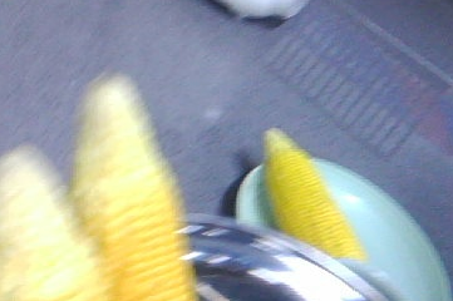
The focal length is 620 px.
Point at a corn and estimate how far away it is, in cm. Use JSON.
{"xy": [306, 213], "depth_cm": 47.8}
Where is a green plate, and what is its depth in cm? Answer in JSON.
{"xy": [404, 265], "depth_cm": 54.7}
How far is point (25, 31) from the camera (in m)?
0.571
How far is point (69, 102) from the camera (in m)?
0.531
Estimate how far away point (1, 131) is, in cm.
47.8
